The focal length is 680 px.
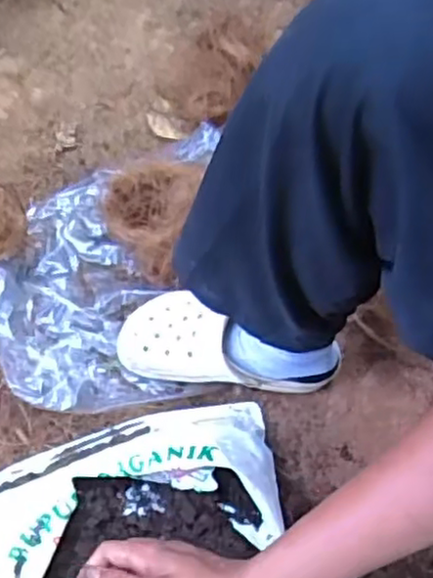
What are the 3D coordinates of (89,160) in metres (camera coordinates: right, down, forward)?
(-0.158, -0.154, 0.898)

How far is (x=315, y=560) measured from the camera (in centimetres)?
42.1

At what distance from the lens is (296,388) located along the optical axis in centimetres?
74.0

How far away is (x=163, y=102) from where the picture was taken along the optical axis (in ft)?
2.933

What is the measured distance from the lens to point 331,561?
41.9 centimetres

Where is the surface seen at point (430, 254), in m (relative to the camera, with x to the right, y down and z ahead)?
(0.111, -0.016, 0.355)

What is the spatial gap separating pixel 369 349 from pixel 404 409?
0.078 m

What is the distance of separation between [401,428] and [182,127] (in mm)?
454

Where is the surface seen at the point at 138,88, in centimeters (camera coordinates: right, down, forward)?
(-9.9, -25.0, 93.4)

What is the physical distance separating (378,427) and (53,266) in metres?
0.420

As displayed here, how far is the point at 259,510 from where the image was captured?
2.167 feet

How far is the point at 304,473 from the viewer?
2.322ft

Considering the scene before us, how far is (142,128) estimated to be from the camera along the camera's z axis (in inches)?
35.71

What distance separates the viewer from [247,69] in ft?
2.816

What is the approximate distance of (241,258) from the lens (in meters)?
0.539

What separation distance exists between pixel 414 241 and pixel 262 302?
0.236 meters

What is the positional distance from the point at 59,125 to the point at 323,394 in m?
0.488
